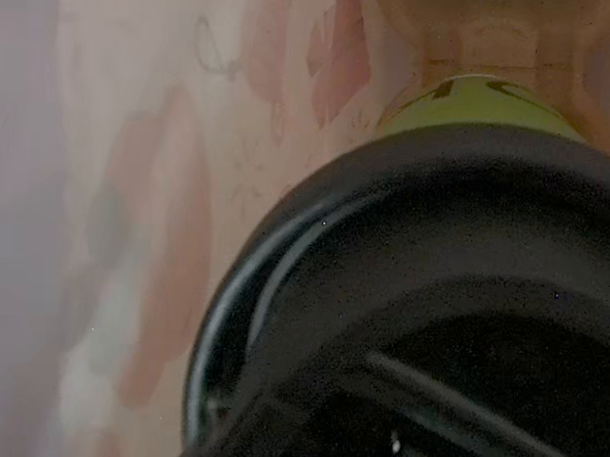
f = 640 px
(1) Let me know whether point x=478, y=246 is farther from the camera than 6.5 cm. True or false?
Solution: True.
(2) How far is point x=351, y=339 from me, looking through this camera? (in cm)
Solution: I'd estimate 8.3 cm.
(3) What depth does the camera see point x=504, y=265 at? (in cm)
Solution: That's 7.8 cm.
(4) Checking: how far is point x=337, y=414 from my camera right now? (in cm)
Solution: It's 8.9 cm away.
(5) What depth would a depth sensor at the camera report for point x=505, y=233? (in cm)
Solution: Maybe 8.2 cm.
(6) At what distance from the camera does point x=526, y=187 appear? (in cm)
Solution: About 8.6 cm from the camera.
(7) Estimate depth: point x=474, y=269. (in cm)
Solution: 7.9 cm.
